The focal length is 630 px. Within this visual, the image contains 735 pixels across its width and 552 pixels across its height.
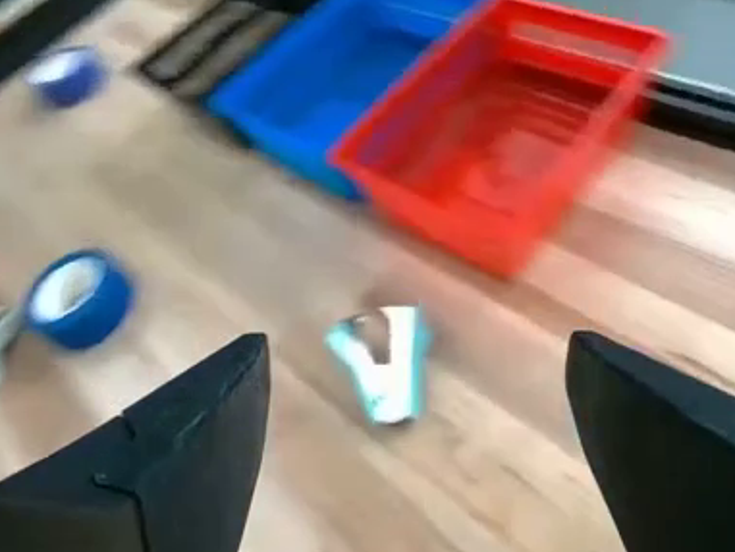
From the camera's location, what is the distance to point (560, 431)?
27.3cm

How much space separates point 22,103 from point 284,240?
37.9 cm

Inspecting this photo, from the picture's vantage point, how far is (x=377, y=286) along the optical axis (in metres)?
0.344

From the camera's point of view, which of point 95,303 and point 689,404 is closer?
point 689,404

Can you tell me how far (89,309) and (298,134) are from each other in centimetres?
17.5

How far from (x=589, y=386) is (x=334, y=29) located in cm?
37.1

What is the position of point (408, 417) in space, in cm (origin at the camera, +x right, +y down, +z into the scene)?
(1.9, 6.6, 29.6)

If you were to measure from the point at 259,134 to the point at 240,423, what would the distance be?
0.313 metres

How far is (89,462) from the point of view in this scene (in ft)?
0.210

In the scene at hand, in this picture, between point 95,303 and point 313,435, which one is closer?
point 313,435

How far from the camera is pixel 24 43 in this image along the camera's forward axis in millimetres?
636

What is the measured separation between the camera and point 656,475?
0.263 feet

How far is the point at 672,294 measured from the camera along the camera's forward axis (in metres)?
0.292

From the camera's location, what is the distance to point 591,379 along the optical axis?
97 millimetres

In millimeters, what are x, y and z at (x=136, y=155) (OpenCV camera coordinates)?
(-181, -95, 484)

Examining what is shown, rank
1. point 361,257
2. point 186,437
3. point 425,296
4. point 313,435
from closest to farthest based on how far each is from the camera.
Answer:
point 186,437, point 313,435, point 425,296, point 361,257

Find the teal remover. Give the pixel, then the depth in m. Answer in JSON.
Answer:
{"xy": [381, 365], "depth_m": 0.297}

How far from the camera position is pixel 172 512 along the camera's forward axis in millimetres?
67
